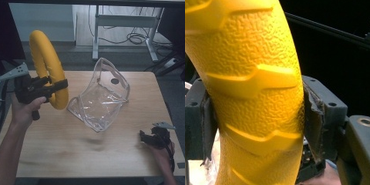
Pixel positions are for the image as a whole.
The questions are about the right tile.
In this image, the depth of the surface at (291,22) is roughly 1.23 m.
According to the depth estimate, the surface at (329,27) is 1.18 m from the camera.
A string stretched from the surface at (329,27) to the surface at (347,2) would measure 0.15 m.
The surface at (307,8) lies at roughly 1.21 m from the camera.
